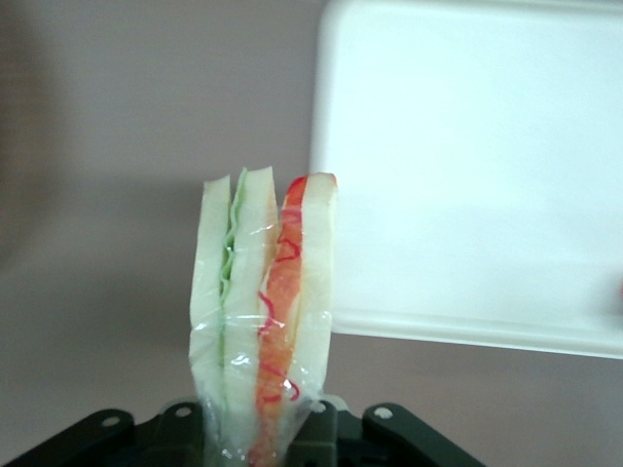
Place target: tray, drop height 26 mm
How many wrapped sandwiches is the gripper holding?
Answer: The gripper is holding one wrapped sandwich.
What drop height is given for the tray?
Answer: 26 mm
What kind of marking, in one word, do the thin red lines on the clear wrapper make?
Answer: Squiggles
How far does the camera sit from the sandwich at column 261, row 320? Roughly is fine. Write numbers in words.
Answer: five inches
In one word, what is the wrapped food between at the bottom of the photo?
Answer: Gripper
